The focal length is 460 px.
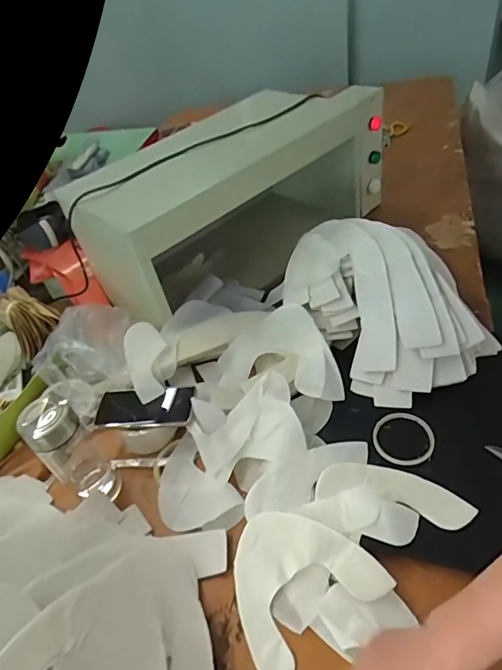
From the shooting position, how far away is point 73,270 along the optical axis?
100.1 centimetres

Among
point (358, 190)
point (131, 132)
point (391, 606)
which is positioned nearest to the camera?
point (391, 606)

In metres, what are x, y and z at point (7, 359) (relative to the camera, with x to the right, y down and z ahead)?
(-0.458, 0.046, 0.857)

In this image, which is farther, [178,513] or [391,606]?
[178,513]

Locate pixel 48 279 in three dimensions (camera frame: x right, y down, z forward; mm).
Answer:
(-469, -128, 1058)

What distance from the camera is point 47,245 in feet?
3.468

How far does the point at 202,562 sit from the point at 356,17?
7.778 ft

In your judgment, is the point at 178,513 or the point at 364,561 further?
the point at 178,513

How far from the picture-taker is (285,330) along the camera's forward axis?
2.562 feet

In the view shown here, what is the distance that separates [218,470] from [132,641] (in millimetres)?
248

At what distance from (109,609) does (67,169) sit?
127.0 centimetres

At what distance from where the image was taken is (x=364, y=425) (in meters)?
0.704

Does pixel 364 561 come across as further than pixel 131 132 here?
No

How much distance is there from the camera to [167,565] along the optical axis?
0.586m

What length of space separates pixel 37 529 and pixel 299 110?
0.867 meters

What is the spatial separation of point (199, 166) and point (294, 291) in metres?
0.330

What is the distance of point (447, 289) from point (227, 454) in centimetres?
43.6

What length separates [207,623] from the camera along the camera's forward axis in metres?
0.553

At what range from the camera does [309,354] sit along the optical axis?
74.9cm

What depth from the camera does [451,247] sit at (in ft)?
3.319

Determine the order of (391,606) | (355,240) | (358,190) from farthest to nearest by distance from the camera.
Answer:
1. (358,190)
2. (355,240)
3. (391,606)

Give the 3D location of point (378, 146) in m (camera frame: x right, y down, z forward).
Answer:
(0.289, -0.426, 1.031)

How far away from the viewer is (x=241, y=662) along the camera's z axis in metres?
0.524
